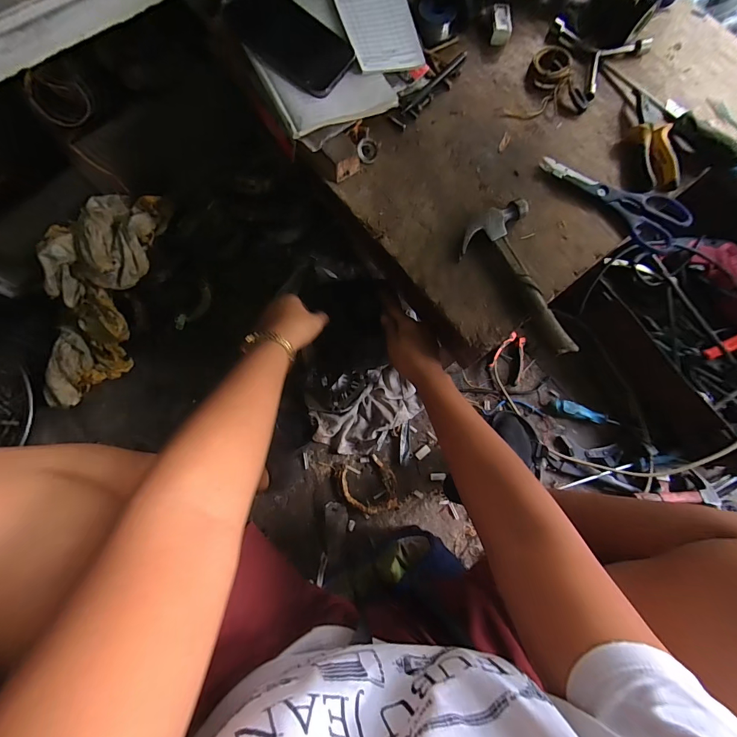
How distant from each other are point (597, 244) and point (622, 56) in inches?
12.27

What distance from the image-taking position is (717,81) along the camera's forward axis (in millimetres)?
532

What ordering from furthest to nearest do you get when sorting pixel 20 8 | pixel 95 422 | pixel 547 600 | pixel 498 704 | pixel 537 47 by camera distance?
pixel 95 422 → pixel 537 47 → pixel 20 8 → pixel 547 600 → pixel 498 704

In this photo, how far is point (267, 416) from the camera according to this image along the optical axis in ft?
1.117

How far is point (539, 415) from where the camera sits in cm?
76.7

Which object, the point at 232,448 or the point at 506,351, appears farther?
the point at 506,351

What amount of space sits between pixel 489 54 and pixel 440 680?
0.747 meters

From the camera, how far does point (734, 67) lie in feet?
1.754

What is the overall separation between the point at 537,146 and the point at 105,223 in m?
0.715

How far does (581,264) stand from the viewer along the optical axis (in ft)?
1.573

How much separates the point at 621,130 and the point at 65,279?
926 mm

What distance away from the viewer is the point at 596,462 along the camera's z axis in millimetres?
738

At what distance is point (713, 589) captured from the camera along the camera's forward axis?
1.054ft

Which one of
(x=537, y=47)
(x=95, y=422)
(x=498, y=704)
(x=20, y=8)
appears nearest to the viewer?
(x=498, y=704)

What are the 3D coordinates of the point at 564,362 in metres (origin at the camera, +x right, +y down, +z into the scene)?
(0.427, -0.012, 0.792)

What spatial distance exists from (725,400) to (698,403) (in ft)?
0.334

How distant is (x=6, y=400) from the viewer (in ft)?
2.144

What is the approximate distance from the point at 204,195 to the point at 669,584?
905 millimetres

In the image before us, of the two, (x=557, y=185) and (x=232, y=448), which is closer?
(x=232, y=448)

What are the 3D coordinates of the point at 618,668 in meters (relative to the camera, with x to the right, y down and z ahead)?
(0.147, 0.176, 0.214)

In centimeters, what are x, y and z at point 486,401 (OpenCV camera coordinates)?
(24.9, 7.0, 77.1)

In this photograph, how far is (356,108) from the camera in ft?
1.528

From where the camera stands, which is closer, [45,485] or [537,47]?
[45,485]
